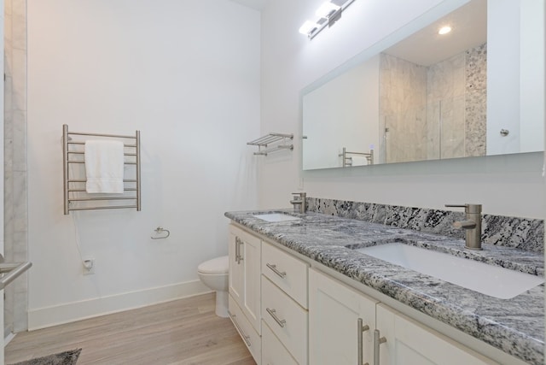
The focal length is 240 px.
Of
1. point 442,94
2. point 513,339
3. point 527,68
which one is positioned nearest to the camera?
point 513,339

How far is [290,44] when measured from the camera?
2117 mm

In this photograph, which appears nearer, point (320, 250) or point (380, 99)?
point (320, 250)

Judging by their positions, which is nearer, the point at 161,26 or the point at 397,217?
the point at 397,217

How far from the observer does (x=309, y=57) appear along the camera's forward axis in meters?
1.88

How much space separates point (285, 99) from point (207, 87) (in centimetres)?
81

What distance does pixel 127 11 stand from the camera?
6.79 feet

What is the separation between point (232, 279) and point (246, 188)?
109cm

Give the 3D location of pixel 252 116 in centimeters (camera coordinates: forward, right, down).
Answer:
(260, -23, -71)

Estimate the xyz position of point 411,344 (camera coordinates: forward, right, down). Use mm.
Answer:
(501, 289, 336)

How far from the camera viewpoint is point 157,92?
2176 millimetres

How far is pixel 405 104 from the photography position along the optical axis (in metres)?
1.16

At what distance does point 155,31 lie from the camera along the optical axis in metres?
2.17

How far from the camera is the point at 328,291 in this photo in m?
0.74

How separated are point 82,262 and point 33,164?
83 cm

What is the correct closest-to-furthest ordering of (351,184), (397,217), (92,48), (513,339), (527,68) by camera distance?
(513,339) < (527,68) < (397,217) < (351,184) < (92,48)

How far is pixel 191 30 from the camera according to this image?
2.31 metres

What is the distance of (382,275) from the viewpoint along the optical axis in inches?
22.2

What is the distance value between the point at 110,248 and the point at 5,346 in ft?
2.58

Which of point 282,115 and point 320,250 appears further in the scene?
point 282,115

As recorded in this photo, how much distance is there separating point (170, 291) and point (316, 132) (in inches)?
75.1

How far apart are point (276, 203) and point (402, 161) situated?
4.31ft

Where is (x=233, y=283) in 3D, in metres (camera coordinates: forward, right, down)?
(1.65, -0.27, 0.69)
